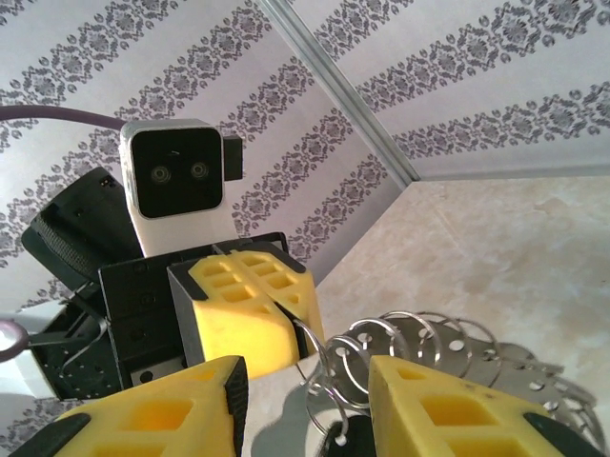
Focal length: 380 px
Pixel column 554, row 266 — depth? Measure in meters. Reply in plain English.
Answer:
That's 0.420 m.
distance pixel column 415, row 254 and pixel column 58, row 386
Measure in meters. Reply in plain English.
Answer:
approx 0.516 m
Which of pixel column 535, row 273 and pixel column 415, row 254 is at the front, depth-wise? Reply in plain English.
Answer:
Pixel column 535, row 273 is closest.
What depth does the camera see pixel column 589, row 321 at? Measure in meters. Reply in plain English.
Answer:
Looks like 0.348 m.
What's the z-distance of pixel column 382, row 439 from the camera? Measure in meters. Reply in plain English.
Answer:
Somewhere near 0.082 m.
